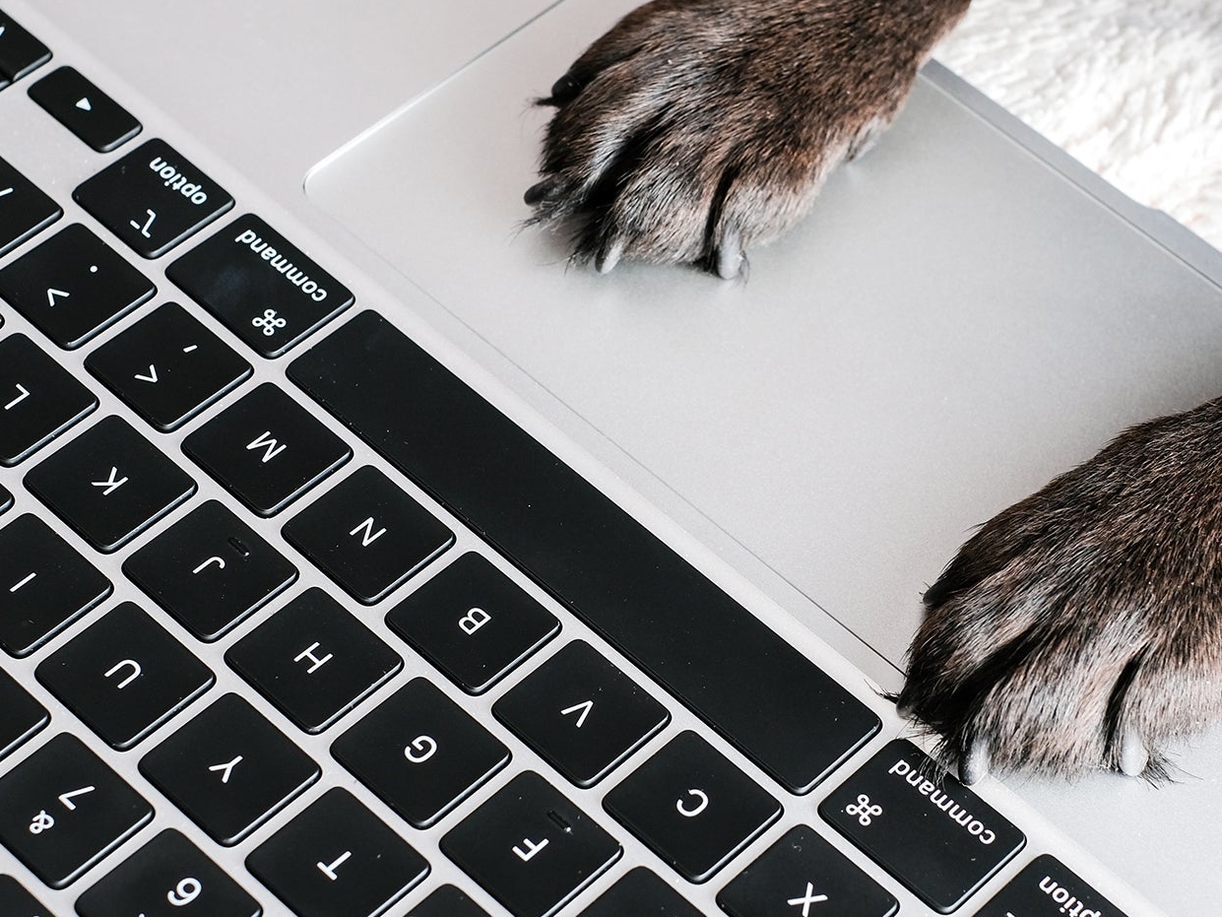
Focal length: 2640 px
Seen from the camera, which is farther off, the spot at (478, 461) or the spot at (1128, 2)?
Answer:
The spot at (1128, 2) is more distant.
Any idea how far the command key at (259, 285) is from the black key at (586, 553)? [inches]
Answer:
The distance is about 2.5 inches.
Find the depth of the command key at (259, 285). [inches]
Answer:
I'd say 14.8 inches.
